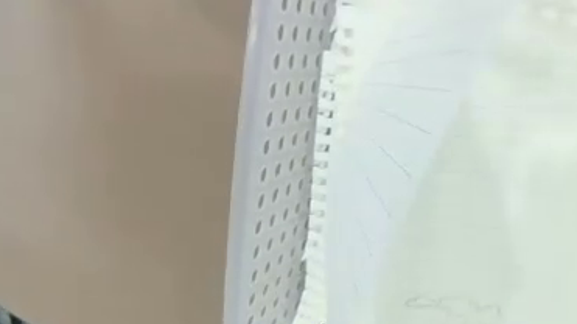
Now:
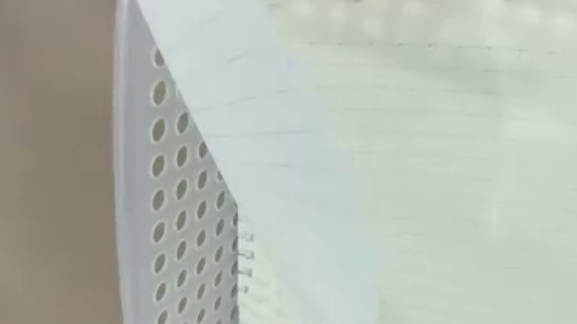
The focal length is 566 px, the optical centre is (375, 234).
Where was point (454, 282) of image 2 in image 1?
[494, 223]
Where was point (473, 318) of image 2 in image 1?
[508, 254]
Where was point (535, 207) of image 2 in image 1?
[556, 159]
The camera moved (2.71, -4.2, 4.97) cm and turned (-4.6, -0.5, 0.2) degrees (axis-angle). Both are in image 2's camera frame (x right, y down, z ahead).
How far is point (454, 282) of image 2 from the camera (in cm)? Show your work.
Same point in image 1: (494, 223)
Lens distortion: small
Without the rotation = (494, 223) rotated by (4.6, 0.5, -0.2) degrees = (500, 177)
Shift in y = 177 - 282 = -105 px
Pixels from centre = 177 - 234 = -57 px
Depth = (focal length * move down - pixels from centre * move ahead) / shift = (566 * (-4.2) - (-57) * 4.97) / (-105) = (-2377.2 - (-283.29)) / (-105) = -2093.91 / (-105) = 19.9 cm
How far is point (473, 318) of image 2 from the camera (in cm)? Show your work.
Same point in image 1: (508, 254)
Lens distortion: small
Without the rotation = (508, 254) rotated by (4.6, 0.5, -0.2) degrees = (513, 208)
Shift in y = 208 - 318 = -110 px
Pixels from centre = 208 - 234 = -26 px
Depth = (focal length * move down - pixels from centre * move ahead) / shift = (566 * (-4.2) - (-26) * 4.97) / (-110) = (-2377.2 - (-129.22)) / (-110) = -2247.98 / (-110) = 20.4 cm
